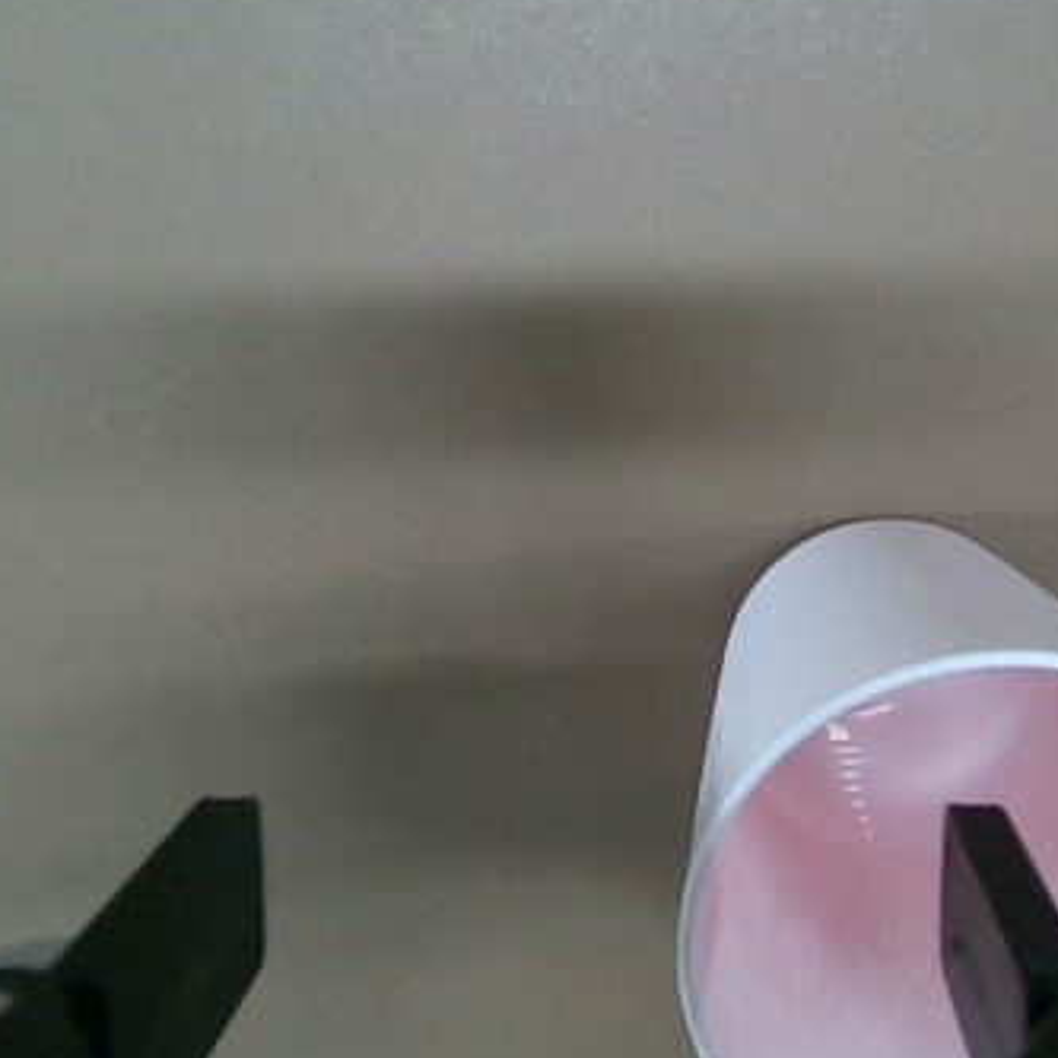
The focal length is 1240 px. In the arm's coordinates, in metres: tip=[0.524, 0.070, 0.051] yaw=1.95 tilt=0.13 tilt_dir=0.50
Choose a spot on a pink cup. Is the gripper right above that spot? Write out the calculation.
Pink cup: at (903, 678)
Where the gripper would land: (620, 651)
Offset right in the image ≈ 0.036 m
Offset up in the image ≈ 0.031 m, ignoring height (the point only appears below the landing spot because of the viewpoint)
Image right, in the arm's axes = (cos(yaw), sin(yaw)) = (cos(1.95), sin(1.95)) = (-0.370, 0.929)
Image up, in the arm's axes = (-sin(yaw), cos(yaw)) = (-0.929, -0.370)
Move = offset right × image right + offset up × image up = 0.036 × (-0.370, 0.929) + 0.031 × (-0.929, -0.370) = (-0.042, 0.022) m
Goal = tip + move = (0.524, 0.070) + (-0.042, 0.022) = (0.482, 0.092) m
Distance to move = √((-0.042)² + 0.022²) = 0.047 m
Lined up (within 0.02 m)? 0.047 ≥ 0.02, so no
